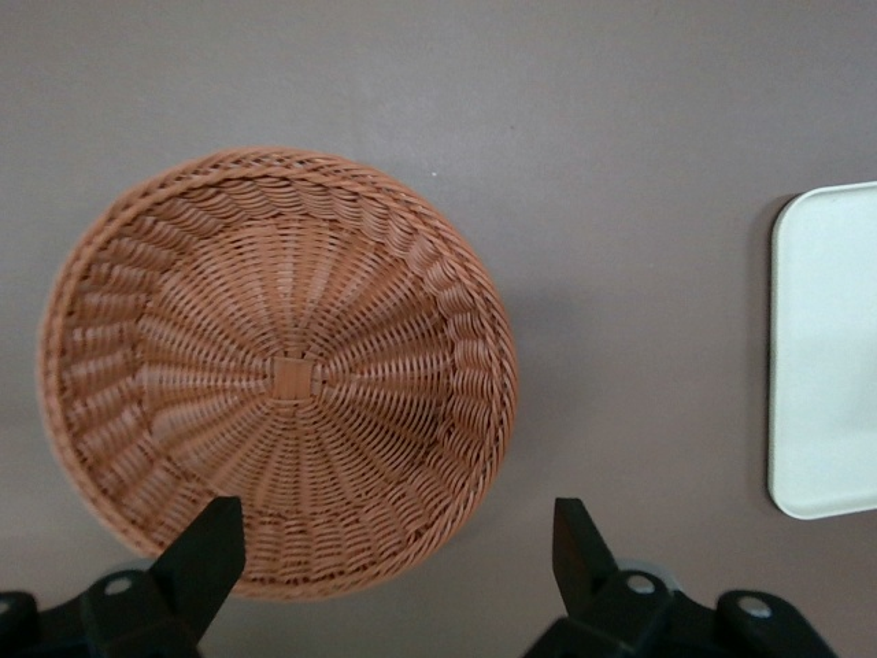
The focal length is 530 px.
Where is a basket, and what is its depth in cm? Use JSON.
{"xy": [276, 335], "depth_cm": 36.4}
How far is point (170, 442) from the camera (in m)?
0.375
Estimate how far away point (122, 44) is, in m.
0.333
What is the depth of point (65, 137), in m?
0.340
